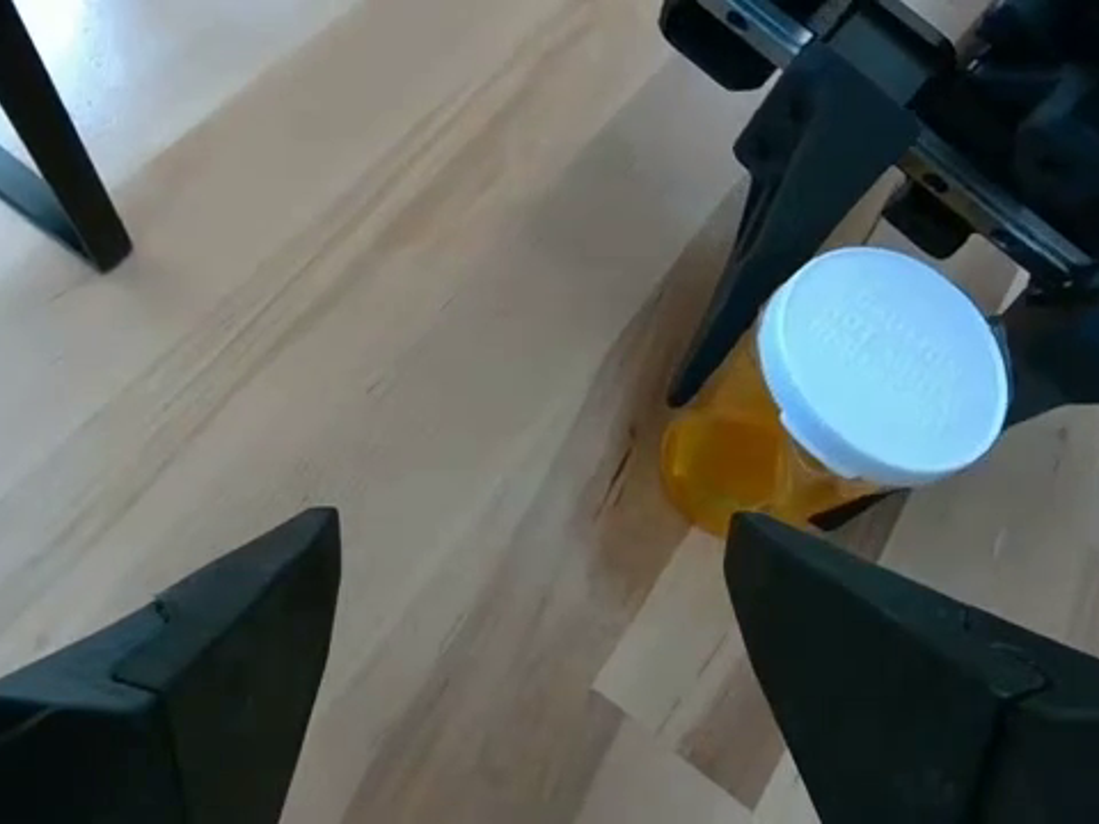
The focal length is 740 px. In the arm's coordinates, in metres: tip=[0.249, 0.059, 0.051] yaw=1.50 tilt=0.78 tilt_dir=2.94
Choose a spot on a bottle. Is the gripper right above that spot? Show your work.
Bottle: at (850, 403)
Spot straight below the gripper: (487, 624)
Error right in the image: about 0.052 m
Error up in the image: about 0.026 m
Image right, in the arm's axes = (cos(yaw), sin(yaw)) = (cos(1.50), sin(1.50)) = (0.071, 0.997)
Image up, in the arm's axes = (-sin(yaw), cos(yaw)) = (-0.997, 0.071)
Move = error right * image right + error up * image up = 0.052 * (0.071, 0.997) + 0.026 * (-0.997, 0.071) = (-0.022, 0.054) m
New position = tip + move = (0.249, 0.059) + (-0.022, 0.054) = (0.227, 0.113) m
Length of the move = sqrt((-0.022)^2 + 0.054^2) = 0.058 m
Lined up (within 0.02 m)? 0.058 >= 0.02, so no
